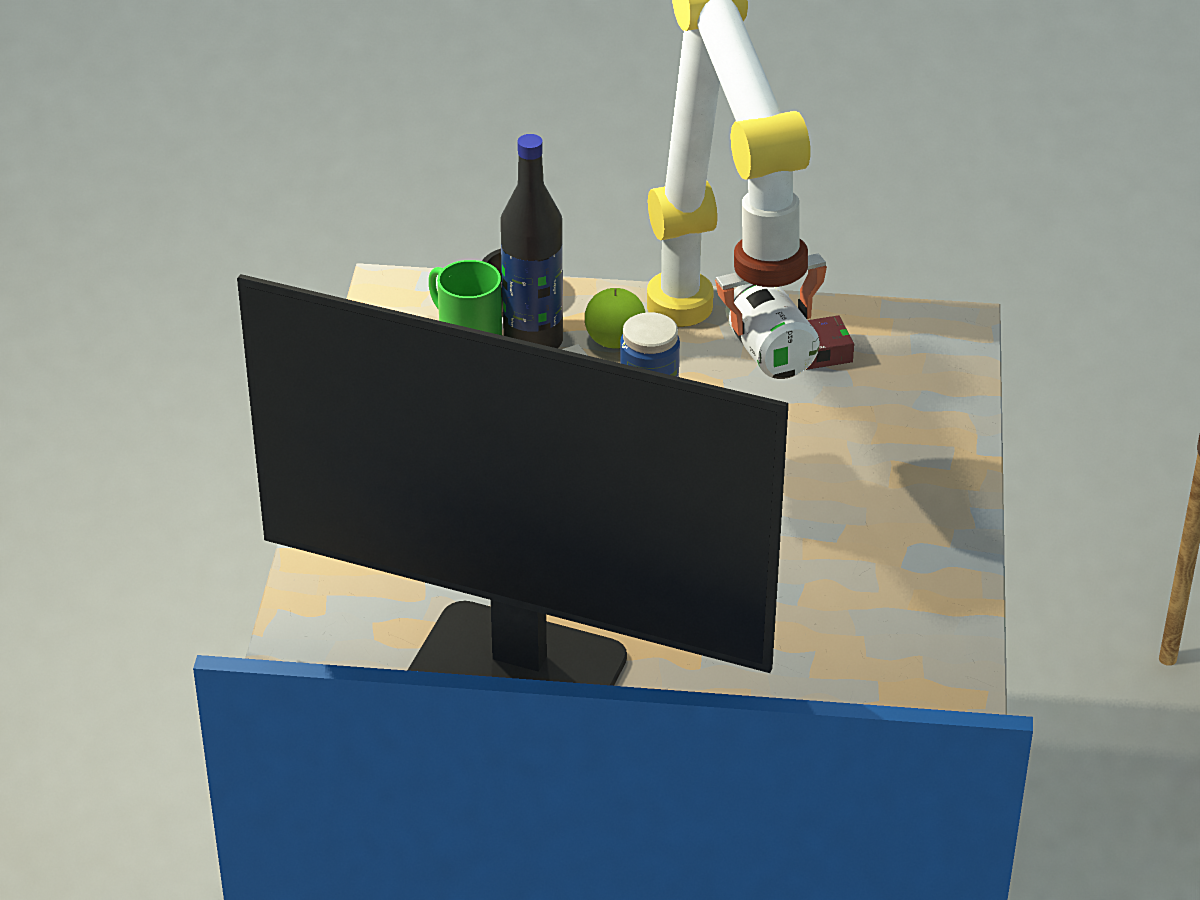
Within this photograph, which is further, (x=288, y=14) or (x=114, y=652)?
(x=288, y=14)

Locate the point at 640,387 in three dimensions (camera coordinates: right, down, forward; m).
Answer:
(0.040, -0.061, 2.694)

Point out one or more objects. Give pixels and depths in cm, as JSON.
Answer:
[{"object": "mug", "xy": [468, 295], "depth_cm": 348.1}, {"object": "monitor", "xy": [517, 485], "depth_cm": 283.9}]

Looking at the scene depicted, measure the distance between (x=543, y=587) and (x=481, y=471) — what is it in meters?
0.158

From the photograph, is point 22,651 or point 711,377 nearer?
point 711,377

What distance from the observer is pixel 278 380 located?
286.9cm

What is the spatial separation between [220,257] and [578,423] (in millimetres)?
2445

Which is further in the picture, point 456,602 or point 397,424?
point 456,602

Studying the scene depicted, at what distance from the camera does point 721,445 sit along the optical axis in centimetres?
270.4

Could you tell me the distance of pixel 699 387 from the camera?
266.7 centimetres

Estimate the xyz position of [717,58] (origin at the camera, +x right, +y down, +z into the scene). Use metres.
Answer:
(0.133, -0.442, 3.092)

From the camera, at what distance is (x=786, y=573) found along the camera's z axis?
315.8 centimetres

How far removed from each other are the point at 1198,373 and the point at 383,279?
1.827 meters

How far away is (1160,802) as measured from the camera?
13.312 feet

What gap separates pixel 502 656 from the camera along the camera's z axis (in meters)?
3.028

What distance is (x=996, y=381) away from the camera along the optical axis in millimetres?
3425

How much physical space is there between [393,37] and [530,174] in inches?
95.72

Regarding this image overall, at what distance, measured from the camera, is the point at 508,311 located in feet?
11.263
